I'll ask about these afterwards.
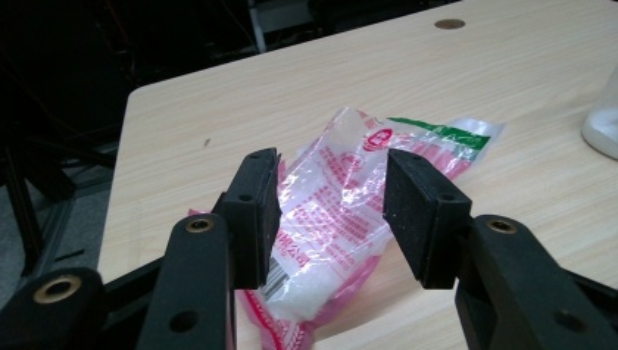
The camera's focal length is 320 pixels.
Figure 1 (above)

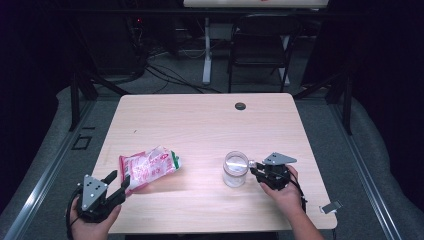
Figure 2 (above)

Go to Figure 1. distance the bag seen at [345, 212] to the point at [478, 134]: 4 inches
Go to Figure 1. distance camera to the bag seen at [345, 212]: 9 inches
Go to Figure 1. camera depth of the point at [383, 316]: 8 inches
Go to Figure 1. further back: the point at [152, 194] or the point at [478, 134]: The point at [152, 194]
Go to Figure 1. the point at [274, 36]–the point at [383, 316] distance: 72 inches
